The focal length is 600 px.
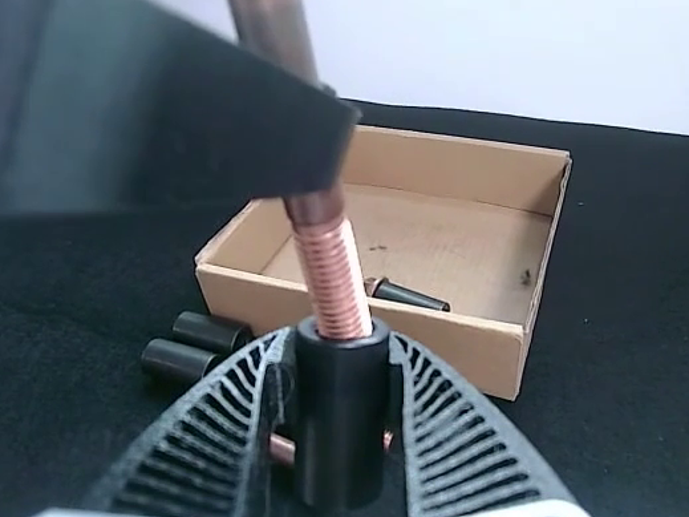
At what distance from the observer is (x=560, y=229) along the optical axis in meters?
0.369

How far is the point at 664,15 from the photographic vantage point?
1.326 feet

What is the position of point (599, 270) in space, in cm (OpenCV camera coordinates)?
(14.2, 0.7, 33.4)

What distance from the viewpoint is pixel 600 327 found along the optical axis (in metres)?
0.299

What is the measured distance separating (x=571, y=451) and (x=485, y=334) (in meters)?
0.058

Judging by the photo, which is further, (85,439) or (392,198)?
(392,198)

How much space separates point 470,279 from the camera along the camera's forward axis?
0.336 m

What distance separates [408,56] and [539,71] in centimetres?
10.3

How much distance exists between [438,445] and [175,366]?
0.713 feet

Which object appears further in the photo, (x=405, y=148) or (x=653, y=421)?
(x=405, y=148)

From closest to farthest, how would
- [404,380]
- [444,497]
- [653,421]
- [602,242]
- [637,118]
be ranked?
[444,497] < [404,380] < [653,421] < [602,242] < [637,118]

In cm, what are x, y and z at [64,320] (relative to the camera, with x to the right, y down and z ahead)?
(-16.1, 3.6, 35.1)

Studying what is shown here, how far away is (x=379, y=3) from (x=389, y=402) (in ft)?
1.354

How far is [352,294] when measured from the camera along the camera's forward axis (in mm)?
114

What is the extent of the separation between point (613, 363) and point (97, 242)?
0.329 meters

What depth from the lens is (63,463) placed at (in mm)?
270

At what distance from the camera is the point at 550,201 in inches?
14.55

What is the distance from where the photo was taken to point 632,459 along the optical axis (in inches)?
9.47

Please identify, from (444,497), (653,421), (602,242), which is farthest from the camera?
(602,242)

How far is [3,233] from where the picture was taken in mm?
441

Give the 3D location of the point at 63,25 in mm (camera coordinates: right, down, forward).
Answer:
(-26, -21, 55)

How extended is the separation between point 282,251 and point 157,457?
0.927 feet

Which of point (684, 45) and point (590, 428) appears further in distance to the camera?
point (684, 45)
